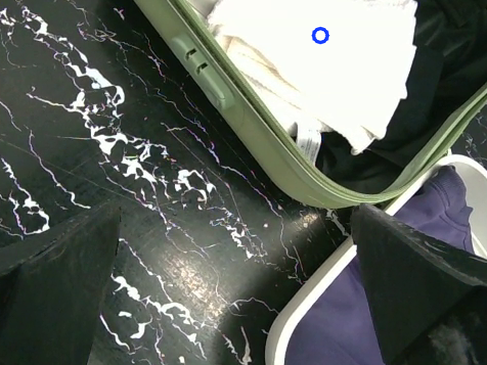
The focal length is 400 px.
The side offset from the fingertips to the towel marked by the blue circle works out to 3.4 inches right.
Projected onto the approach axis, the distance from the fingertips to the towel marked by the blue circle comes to 11.9 inches.
